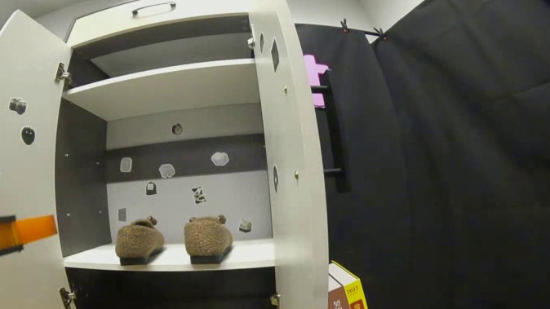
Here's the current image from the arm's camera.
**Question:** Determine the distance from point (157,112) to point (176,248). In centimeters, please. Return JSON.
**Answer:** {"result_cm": 46.9}

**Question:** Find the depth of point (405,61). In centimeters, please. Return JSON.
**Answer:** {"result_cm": 91.7}

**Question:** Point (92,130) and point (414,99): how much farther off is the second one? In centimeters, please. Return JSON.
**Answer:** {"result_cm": 26.9}

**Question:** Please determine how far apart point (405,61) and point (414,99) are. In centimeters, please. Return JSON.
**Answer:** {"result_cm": 19.9}

